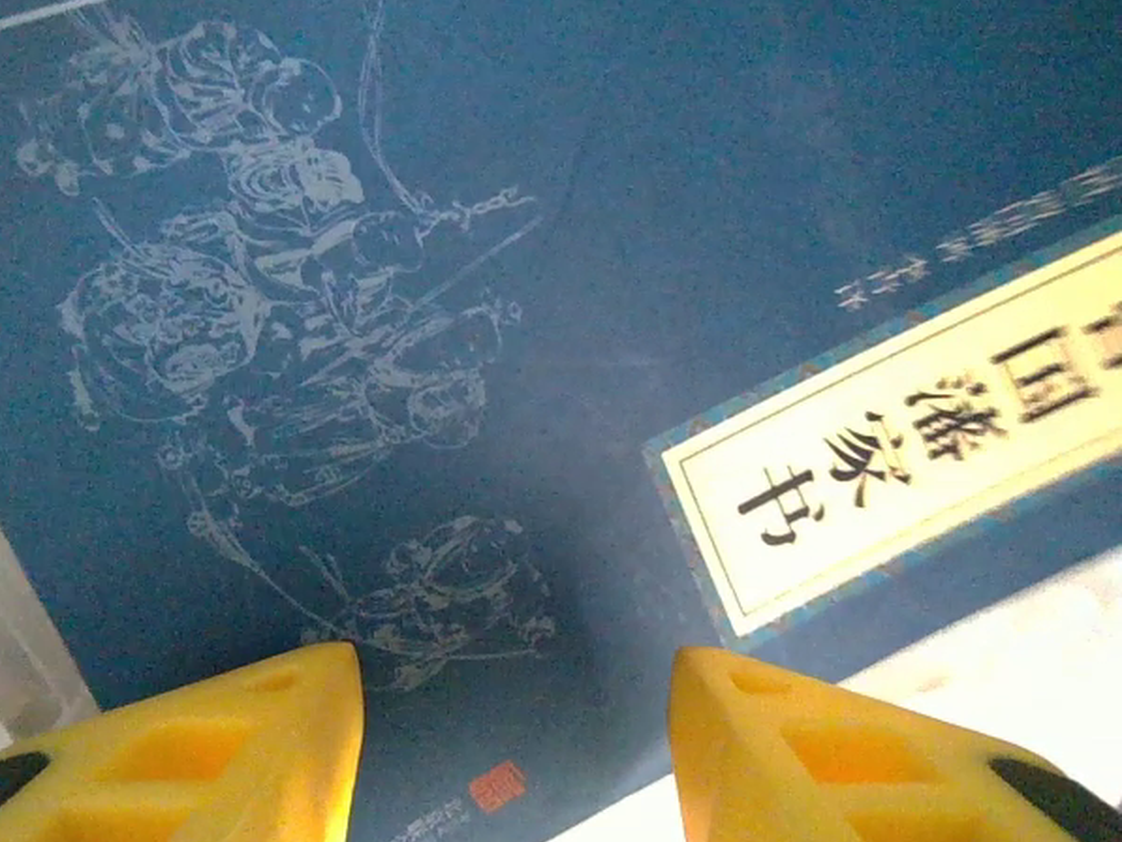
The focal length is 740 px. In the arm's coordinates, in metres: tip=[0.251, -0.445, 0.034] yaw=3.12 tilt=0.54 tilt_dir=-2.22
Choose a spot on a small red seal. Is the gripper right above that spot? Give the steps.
Small red seal: pixel (497, 782)
Spot straight below the gripper: (506, 673)
Offset right in the image ≈ -0.001 m
Offset up in the image ≈ -0.015 m
Image right, in the arm's axes = (cos(yaw), sin(yaw)) = (cos(3.12), sin(3.12)) = (-1.000, 0.022)
Image up, in the arm's axes = (-sin(yaw), cos(yaw)) = (-0.022, -1.000)
Move = offset right · image right + offset up · image up = -0.001 · (-1.000, 0.022) + (-0.015) · (-0.022, -1.000) = (0.001, 0.015) m
New position = tip + move = (0.251, -0.445) + (0.001, 0.015) = (0.252, -0.430) m
Length of the move = √(0.001² + 0.015²) = 0.015 m
Lined up (within 0.02 m)? 0.015 < 0.02, so yes
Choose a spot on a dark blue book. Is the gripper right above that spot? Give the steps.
Dark blue book: pixel (485, 237)
Spot straight below the gripper: (506, 673)
Offset right in the image ≈ -0.003 m
Offset up in the image ≈ 0.056 m
Image right, in the arm's axes = (cos(yaw), sin(yaw)) = (cos(3.12), sin(3.12)) = (-1.000, 0.022)
Image up, in the arm's axes = (-sin(yaw), cos(yaw)) = (-0.022, -1.000)
Move = offset right · image right + offset up · image up = -0.003 · (-1.000, 0.022) + 0.056 · (-0.022, -1.000) = (0.002, -0.056) m
New position = tip + move = (0.251, -0.445) + (0.002, -0.056) = (0.253, -0.501) m
Length of the move = √(0.002² + (-0.056)²) = 0.056 m
Lined up (within 0.02 m)? 0.056 ≥ 0.02, so no
